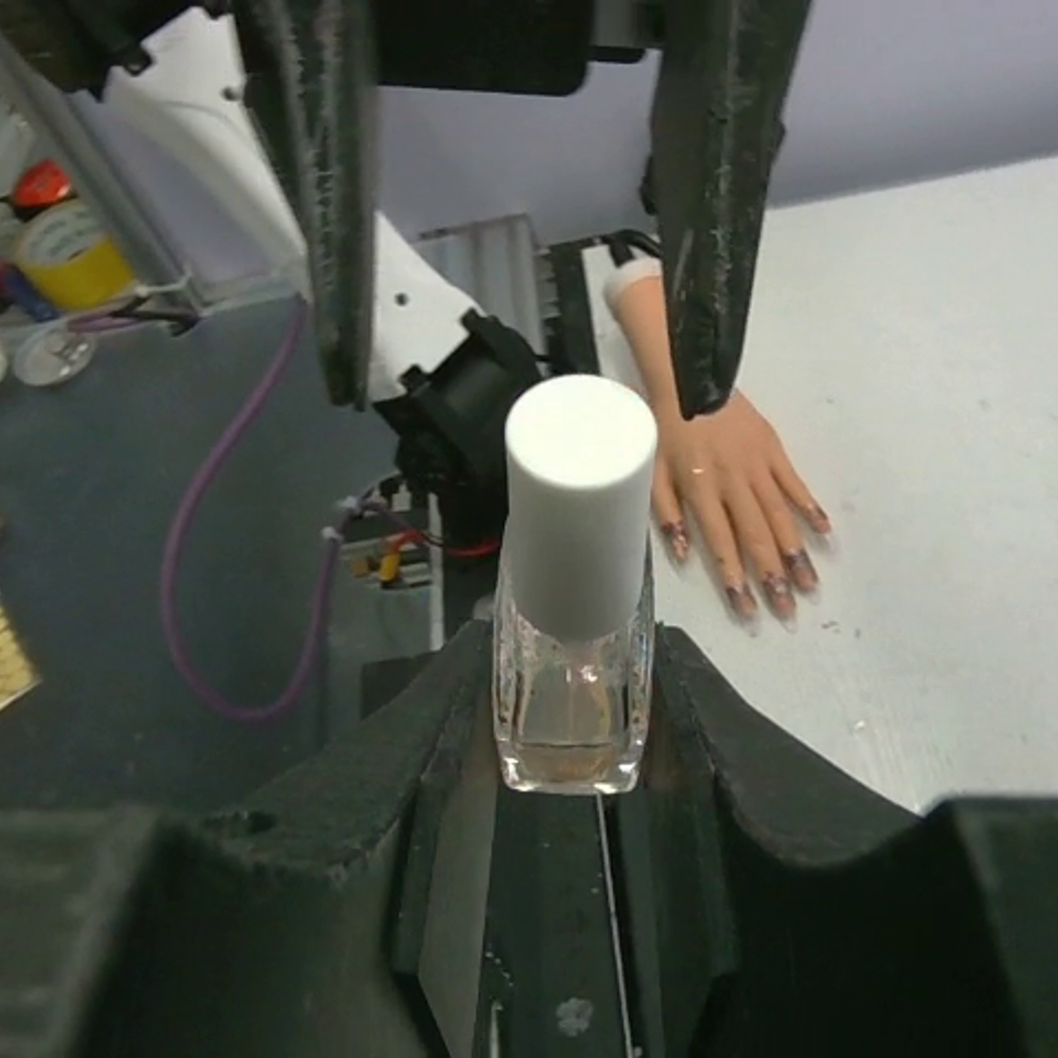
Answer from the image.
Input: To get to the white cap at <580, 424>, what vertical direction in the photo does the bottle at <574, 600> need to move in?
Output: up
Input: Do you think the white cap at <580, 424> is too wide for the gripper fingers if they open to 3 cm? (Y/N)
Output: N
